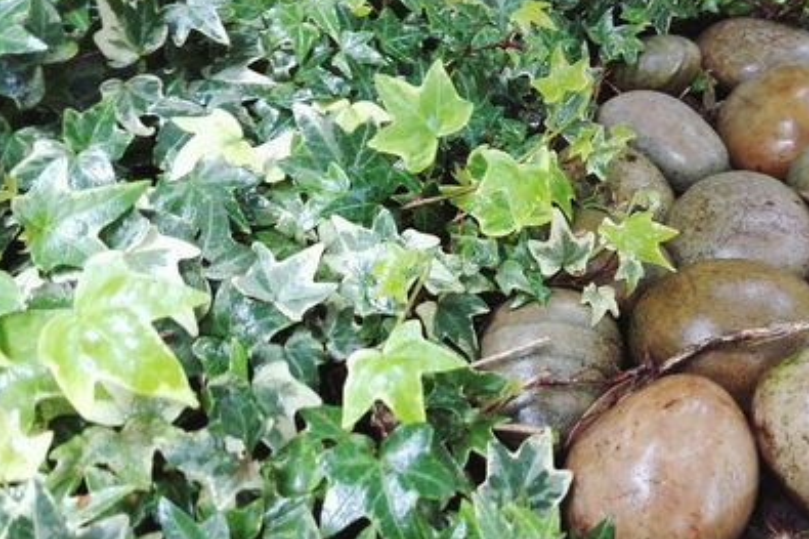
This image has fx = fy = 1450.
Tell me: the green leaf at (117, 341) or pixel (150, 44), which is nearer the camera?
the green leaf at (117, 341)

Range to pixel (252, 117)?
690 millimeters

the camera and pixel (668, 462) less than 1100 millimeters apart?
yes

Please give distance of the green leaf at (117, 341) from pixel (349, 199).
160 millimeters

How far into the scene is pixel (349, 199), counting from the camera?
650 millimeters

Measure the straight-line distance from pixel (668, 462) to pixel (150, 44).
303 millimeters

